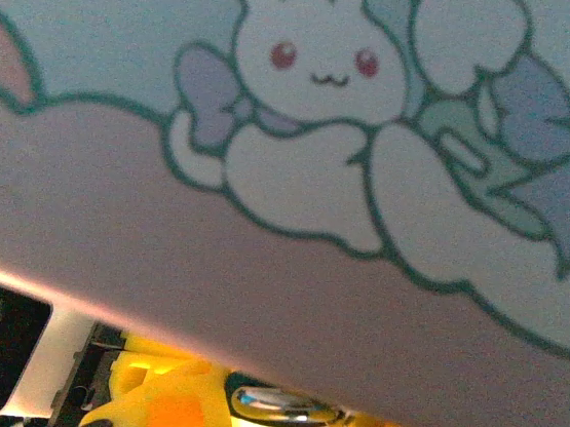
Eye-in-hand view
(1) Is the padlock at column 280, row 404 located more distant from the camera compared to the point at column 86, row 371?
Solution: Nope
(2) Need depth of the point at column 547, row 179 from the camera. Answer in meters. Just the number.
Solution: 0.051
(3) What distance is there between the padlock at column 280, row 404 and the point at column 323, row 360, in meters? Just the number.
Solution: 0.023
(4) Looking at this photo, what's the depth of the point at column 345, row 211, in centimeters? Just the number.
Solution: 5.0
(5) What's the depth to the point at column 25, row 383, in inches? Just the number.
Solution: 5.3
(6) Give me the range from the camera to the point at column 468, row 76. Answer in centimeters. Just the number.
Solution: 5.2
